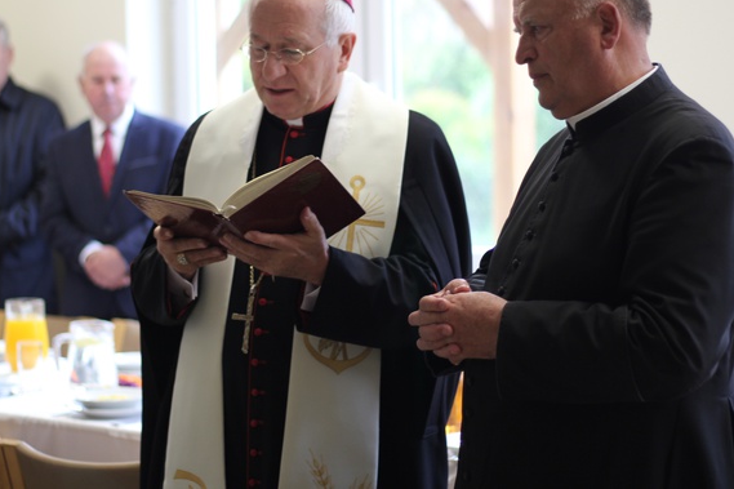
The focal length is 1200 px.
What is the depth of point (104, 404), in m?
3.510
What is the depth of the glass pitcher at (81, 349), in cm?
388.1
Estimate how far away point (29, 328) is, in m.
4.164
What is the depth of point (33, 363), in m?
4.055
